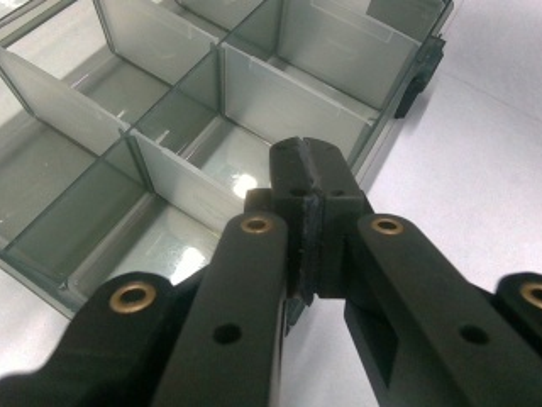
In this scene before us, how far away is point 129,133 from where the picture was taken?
4.46 inches

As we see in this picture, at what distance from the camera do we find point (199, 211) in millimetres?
135

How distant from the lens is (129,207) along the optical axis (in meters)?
0.142

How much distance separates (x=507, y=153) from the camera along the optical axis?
178 mm

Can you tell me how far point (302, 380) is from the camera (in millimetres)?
125

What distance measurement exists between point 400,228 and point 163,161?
7.6 cm

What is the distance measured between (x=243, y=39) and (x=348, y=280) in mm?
112

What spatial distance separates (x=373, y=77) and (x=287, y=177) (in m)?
0.104

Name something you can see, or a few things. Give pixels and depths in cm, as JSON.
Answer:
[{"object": "open compartment box", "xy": [127, 138], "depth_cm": 11.4}]

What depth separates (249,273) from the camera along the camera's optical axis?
6.0 cm

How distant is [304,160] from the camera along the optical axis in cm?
9.5

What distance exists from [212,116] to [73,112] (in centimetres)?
5.6

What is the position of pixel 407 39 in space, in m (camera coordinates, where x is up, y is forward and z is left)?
(0.065, 0.145, -0.054)

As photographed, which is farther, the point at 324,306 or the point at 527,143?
the point at 527,143

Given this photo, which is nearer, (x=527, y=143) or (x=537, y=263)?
(x=537, y=263)

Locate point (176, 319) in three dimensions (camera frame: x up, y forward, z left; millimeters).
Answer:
(-18, 56, 14)

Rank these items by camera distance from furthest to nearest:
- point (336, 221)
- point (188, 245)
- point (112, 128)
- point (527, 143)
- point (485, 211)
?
1. point (527, 143)
2. point (485, 211)
3. point (188, 245)
4. point (112, 128)
5. point (336, 221)

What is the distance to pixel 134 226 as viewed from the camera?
0.468ft
